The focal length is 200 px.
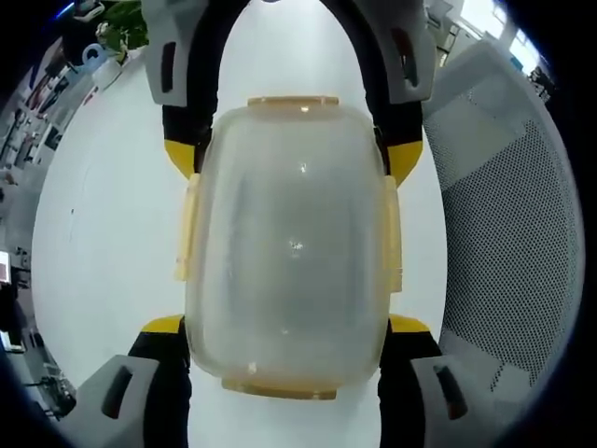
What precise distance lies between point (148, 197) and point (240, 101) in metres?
0.162

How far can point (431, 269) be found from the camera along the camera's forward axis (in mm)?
152

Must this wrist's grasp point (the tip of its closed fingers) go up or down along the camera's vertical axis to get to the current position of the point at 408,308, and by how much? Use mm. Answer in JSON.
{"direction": "down", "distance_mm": 24}

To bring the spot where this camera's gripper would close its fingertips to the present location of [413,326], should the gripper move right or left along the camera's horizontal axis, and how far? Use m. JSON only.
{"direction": "right", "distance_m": 0.063}

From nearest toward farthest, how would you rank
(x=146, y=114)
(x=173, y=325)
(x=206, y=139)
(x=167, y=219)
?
(x=173, y=325), (x=206, y=139), (x=167, y=219), (x=146, y=114)

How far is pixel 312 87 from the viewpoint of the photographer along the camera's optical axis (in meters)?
0.205

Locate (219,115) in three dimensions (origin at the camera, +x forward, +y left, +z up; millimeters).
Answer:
(203, 92, 136)

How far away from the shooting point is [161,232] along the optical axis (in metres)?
0.175

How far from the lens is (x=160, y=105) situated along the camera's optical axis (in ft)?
0.737

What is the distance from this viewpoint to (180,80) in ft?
0.198

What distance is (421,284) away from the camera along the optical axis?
5.90 inches

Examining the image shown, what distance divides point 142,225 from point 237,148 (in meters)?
0.158

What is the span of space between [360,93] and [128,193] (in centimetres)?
32.9

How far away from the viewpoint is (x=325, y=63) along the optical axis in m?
0.219

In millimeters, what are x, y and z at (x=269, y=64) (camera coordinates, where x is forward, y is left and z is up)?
(223, 39, 243)

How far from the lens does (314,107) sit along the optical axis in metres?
0.120

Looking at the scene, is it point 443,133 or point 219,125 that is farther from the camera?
point 443,133

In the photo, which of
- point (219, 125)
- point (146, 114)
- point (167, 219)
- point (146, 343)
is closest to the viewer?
point (146, 343)

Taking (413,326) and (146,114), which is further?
(146,114)

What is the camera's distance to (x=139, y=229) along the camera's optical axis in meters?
0.178

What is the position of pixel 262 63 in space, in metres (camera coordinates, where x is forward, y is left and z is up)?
(0.226, 0.050, 0.253)

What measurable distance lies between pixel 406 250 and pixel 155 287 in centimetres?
25.1

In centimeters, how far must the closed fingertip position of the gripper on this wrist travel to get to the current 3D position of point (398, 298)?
9.8

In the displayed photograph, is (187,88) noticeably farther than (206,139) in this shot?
No

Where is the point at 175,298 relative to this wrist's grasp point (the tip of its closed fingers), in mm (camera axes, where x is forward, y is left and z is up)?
(35, 114, -20)

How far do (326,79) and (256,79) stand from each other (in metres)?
0.094
